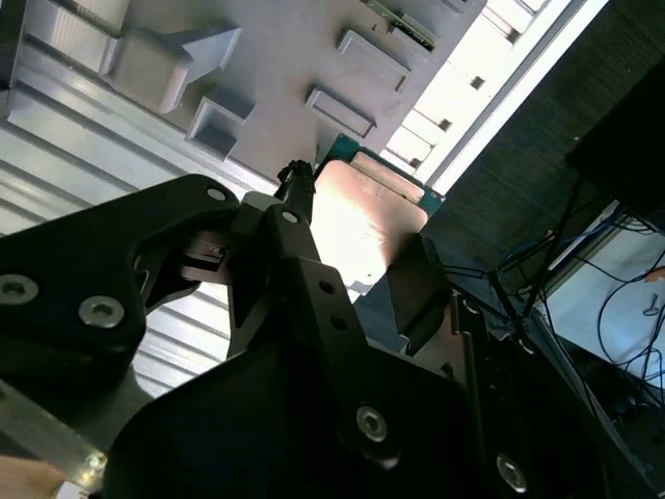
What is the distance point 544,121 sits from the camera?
3.795 ft

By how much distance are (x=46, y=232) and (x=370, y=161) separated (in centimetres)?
9.7

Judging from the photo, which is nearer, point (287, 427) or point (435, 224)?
point (287, 427)

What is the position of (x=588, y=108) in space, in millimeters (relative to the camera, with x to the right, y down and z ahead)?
(718, -384, 1136)

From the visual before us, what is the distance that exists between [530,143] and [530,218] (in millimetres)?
256

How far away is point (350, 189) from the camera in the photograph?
0.14m

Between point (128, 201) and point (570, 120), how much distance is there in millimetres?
1332

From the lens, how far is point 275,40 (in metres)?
0.30

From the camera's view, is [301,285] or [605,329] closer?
[301,285]

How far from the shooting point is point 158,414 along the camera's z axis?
59 millimetres

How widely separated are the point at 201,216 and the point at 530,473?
0.278ft

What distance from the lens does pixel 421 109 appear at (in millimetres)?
335

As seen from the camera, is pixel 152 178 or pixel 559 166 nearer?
pixel 152 178

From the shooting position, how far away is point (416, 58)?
30.8cm

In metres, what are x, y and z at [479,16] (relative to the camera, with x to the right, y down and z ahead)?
(0.109, -0.169, 0.299)

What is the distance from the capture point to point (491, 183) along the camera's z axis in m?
1.26

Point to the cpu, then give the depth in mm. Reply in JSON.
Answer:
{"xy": [369, 213], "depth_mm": 149}

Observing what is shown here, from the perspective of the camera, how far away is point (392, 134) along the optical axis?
34.0 centimetres
